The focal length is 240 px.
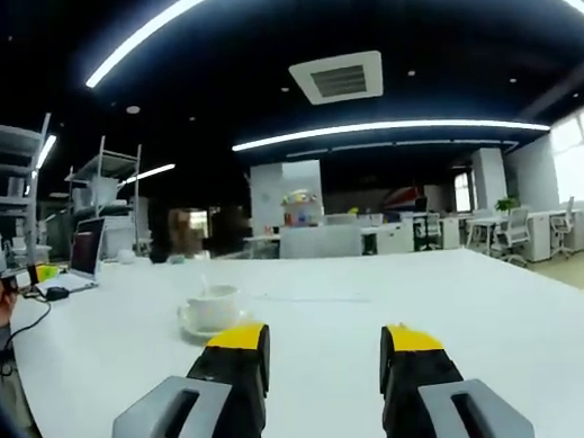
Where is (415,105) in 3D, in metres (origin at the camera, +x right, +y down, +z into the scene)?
(1.830, -1.749, 2.962)

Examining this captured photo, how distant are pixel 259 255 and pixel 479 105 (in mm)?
4584

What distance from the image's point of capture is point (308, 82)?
2345 millimetres

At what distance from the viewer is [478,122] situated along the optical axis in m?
3.050

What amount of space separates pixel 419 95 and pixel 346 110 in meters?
1.147

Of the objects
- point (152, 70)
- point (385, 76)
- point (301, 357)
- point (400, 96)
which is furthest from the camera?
point (400, 96)

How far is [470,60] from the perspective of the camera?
5.503 feet

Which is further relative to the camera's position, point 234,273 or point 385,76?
point 385,76

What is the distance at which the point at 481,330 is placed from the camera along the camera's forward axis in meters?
0.240

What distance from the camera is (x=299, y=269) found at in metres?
0.900

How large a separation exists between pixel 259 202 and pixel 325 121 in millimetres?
2715

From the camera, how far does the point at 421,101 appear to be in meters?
2.833

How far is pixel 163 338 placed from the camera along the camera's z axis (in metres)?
0.339

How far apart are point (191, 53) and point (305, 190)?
303.7 centimetres

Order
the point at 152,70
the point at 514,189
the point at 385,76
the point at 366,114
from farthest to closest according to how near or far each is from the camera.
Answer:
the point at 514,189 → the point at 366,114 → the point at 385,76 → the point at 152,70

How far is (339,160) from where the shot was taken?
208.33 inches

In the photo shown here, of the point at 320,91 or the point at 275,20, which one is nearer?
the point at 275,20

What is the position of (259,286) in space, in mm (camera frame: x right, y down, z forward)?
(-102, 203, 698)

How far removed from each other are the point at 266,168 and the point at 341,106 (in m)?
2.934

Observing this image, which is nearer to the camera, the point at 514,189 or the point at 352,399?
the point at 352,399

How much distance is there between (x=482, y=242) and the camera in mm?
3284

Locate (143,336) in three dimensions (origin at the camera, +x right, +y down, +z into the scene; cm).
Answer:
(-28.0, 21.1, 33.5)

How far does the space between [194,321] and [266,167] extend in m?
5.634
